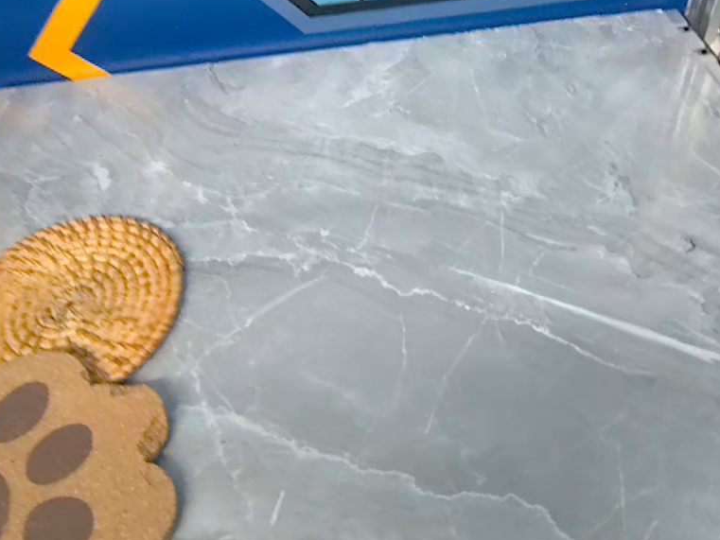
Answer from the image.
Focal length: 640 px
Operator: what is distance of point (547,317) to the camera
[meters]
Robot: 0.286 meters.
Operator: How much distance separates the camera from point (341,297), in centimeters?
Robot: 30.7 centimeters.
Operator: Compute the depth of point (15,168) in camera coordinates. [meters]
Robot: 0.392 meters.
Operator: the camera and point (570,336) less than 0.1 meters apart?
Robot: No.
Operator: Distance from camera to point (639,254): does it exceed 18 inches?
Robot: No.
